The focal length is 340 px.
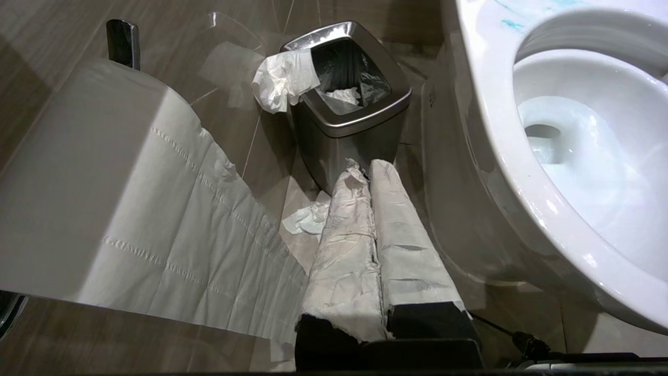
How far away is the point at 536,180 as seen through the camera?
35.0 centimetres

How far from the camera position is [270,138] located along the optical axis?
63.7 cm

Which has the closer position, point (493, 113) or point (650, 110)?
point (493, 113)

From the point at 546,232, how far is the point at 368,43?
1.457ft

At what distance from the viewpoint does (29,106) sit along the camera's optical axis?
18.5cm

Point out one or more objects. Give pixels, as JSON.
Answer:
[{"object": "square steel waste bin", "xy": [346, 104]}]

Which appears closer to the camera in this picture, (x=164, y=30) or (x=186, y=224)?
(x=186, y=224)

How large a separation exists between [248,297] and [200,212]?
122 mm

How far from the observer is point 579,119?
0.562 meters

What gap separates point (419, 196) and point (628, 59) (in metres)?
0.439

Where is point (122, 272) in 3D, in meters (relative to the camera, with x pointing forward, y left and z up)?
(0.141, 0.089, -0.034)

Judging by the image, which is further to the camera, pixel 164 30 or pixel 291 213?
pixel 291 213

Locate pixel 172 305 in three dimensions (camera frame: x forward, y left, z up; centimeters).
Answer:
(17.9, 8.6, -6.0)

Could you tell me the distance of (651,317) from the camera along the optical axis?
285 mm

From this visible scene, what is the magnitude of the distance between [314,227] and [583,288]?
0.521 m

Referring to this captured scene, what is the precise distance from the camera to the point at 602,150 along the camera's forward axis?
534 millimetres

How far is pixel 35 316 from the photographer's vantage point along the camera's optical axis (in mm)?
201

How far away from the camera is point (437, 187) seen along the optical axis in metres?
0.744
